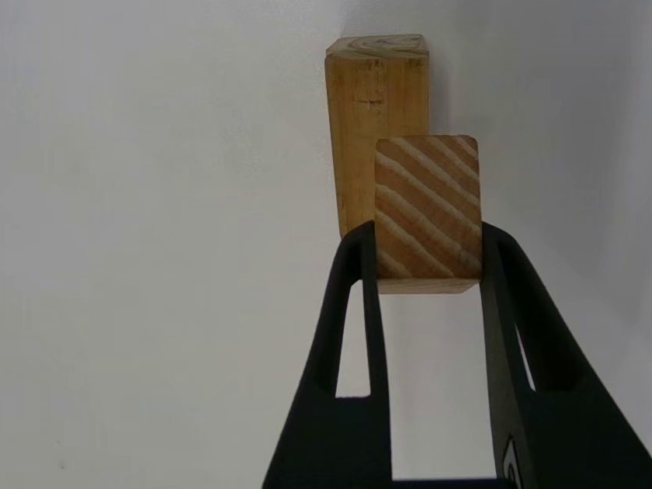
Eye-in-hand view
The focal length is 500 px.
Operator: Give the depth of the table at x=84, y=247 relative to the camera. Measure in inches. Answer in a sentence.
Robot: The table at x=84, y=247 lies at roughly 9.9in from the camera.
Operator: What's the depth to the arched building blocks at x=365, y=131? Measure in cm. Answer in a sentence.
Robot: The arched building blocks at x=365, y=131 is at a depth of 15.5cm.
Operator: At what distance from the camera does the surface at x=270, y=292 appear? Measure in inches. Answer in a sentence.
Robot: From where the picture was taken, the surface at x=270, y=292 is about 9.7in away.
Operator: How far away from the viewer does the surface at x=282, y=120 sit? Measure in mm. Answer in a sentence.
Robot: The estimated depth of the surface at x=282, y=120 from the camera is 200mm.
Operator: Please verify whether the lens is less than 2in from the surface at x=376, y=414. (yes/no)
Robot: no
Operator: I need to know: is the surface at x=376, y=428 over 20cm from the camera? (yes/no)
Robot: no
